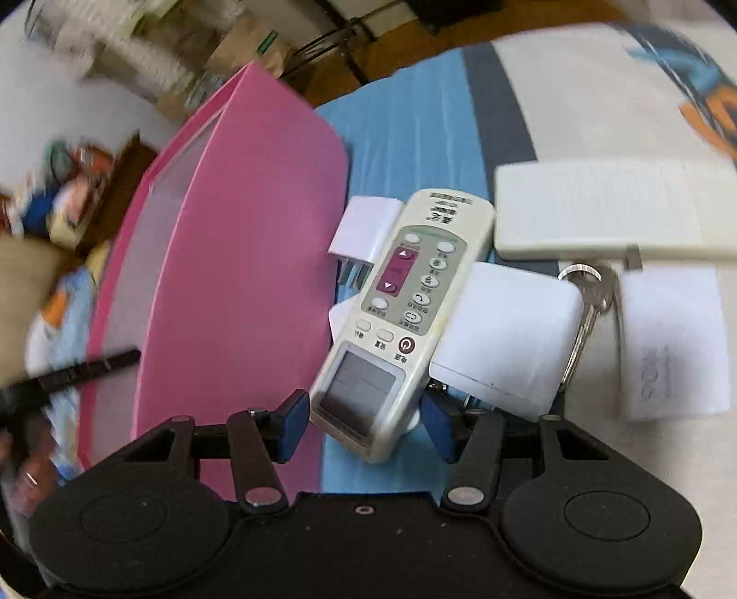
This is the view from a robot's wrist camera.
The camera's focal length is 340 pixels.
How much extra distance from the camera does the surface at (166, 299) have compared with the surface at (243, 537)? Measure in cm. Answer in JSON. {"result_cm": 8.3}
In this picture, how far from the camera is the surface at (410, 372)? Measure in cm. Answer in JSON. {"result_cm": 14.4}
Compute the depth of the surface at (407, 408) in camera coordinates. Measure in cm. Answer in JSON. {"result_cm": 14.5}
